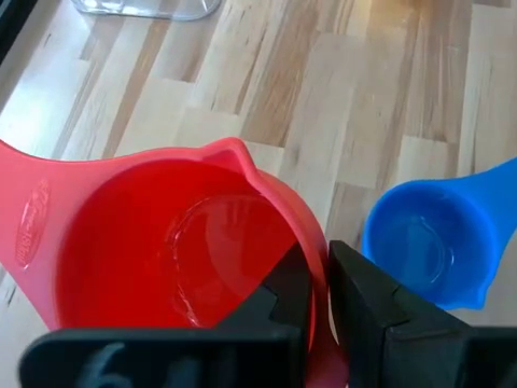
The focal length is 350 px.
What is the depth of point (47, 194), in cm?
10.5
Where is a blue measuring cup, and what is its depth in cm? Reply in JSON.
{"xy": [443, 222], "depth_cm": 23.4}
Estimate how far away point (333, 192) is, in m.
0.263
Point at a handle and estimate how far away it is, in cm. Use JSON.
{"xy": [505, 190], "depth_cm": 21.3}
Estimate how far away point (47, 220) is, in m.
0.103
